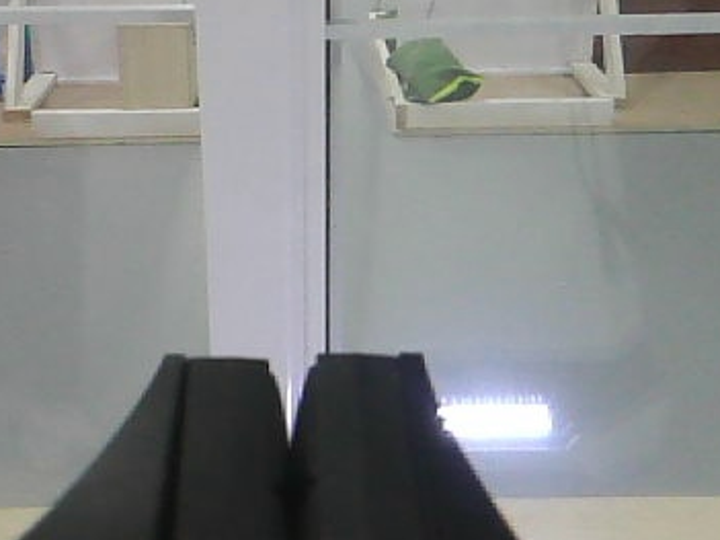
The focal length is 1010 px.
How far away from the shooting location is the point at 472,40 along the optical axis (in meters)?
0.603

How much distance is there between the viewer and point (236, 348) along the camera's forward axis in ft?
2.188

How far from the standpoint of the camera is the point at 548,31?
0.597 m

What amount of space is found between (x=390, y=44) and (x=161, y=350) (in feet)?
0.918

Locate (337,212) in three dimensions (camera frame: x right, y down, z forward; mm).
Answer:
(-14, -37, 663)

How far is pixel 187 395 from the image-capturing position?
10.5cm

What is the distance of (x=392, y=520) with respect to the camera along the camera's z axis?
86 mm

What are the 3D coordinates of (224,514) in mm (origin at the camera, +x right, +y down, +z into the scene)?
(-11, 20, 87)

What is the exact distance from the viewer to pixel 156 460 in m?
0.094

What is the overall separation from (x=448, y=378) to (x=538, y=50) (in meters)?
0.256

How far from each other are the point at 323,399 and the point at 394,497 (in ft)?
0.051

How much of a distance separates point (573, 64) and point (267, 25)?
192 millimetres

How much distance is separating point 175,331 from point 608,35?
13.74 inches

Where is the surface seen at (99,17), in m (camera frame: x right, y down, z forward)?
(-0.150, -0.145, 0.568)

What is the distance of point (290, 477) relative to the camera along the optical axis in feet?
0.308

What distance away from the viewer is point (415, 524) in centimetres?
8.6

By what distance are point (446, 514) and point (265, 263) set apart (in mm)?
550

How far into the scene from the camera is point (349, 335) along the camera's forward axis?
0.714 meters
